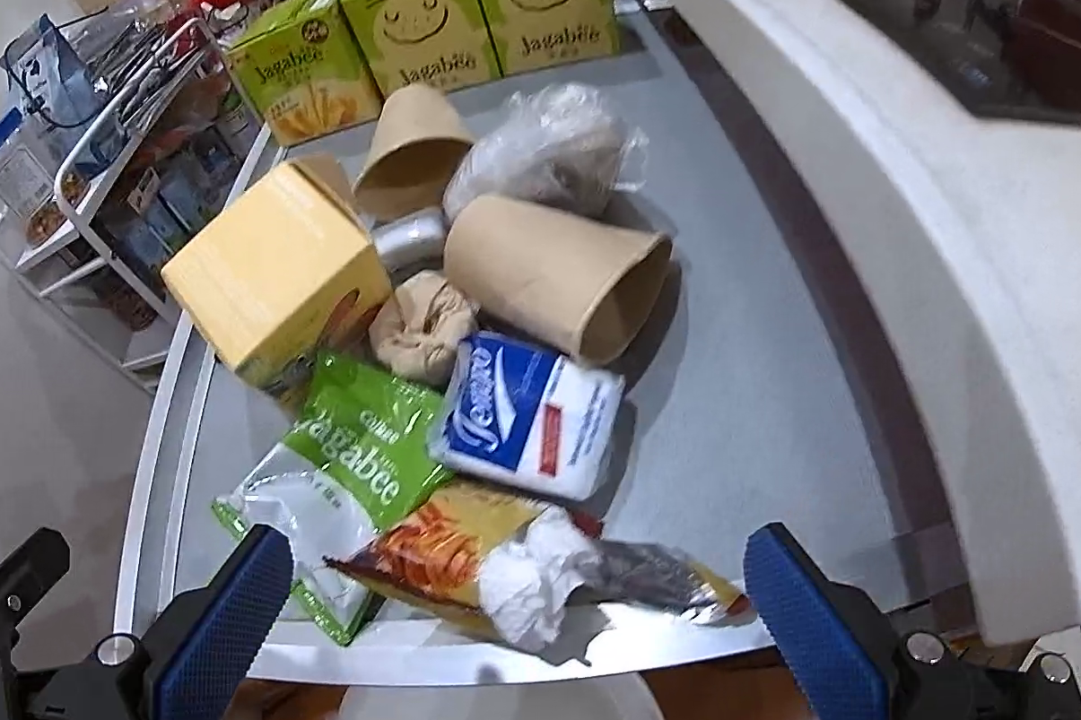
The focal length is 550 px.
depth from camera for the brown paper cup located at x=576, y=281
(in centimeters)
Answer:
approximately 21.9 centimeters
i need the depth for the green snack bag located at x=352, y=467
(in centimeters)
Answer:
approximately 24.1 centimeters
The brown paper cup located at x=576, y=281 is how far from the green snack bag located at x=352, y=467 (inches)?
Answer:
approximately 5.1 inches
